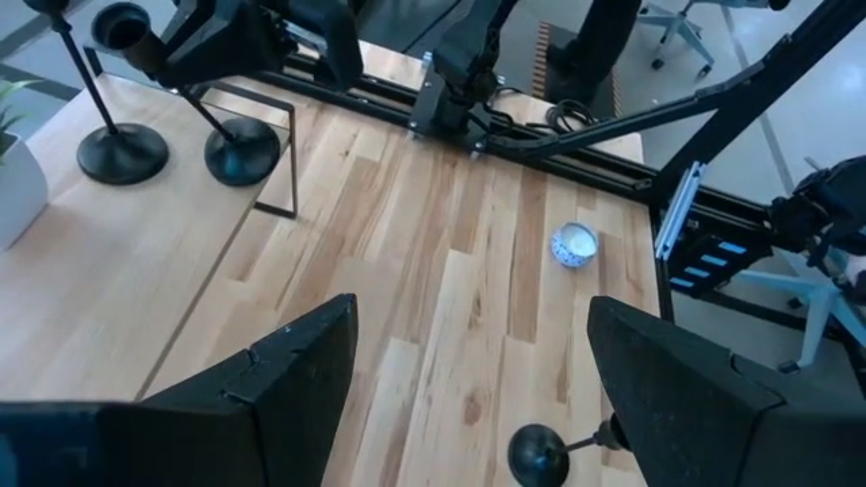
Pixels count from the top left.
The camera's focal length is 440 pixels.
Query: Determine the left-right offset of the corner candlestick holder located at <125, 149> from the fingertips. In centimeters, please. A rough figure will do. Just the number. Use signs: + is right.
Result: -28
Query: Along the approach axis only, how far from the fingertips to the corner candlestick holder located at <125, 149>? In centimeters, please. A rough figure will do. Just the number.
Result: 29
